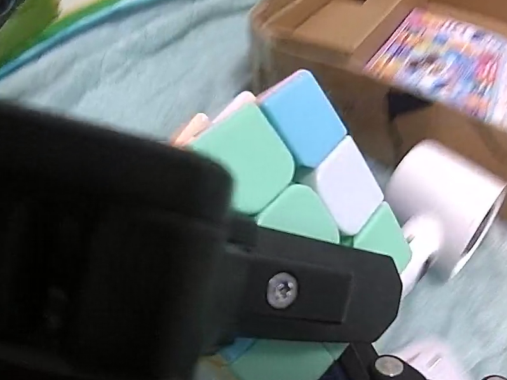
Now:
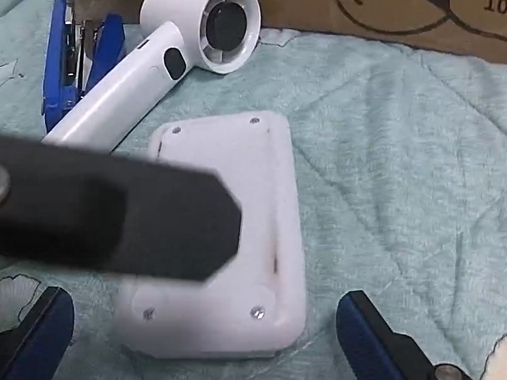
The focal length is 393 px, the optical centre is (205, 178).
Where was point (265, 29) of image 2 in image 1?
[494, 221]
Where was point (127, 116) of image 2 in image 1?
hidden
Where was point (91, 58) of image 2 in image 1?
hidden
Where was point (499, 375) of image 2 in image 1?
out of view
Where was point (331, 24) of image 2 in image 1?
out of view
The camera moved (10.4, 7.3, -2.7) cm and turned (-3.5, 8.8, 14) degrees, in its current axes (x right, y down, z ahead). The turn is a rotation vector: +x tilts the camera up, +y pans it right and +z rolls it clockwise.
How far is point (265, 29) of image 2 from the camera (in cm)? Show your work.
In image 1: (494, 221)
Lens distortion: too large to triangulate
Depth ≈ 24.8 cm
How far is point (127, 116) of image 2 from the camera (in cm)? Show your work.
In image 1: hidden, so can't triangulate
Depth ≈ 20.4 cm
